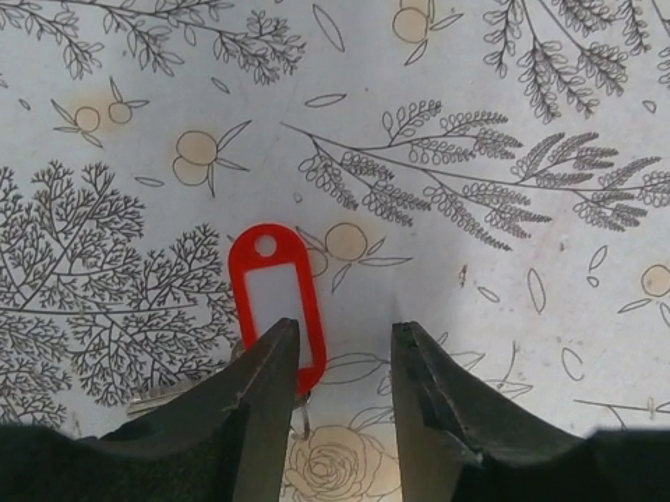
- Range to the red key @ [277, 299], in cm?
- 15.3 centimetres.
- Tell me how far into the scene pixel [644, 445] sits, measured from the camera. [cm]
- Pixel [644, 445] sits about 3.2 centimetres away.
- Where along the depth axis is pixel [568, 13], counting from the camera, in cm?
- About 14.3 centimetres.
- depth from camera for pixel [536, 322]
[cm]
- I'd estimate 15.2 centimetres.
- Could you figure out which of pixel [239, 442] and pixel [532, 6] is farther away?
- That's pixel [532, 6].
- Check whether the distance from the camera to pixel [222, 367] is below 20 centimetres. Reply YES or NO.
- YES.
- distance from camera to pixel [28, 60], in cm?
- Around 14.7 centimetres.
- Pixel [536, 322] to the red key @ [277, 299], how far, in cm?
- Somewhere around 7.4 centimetres.
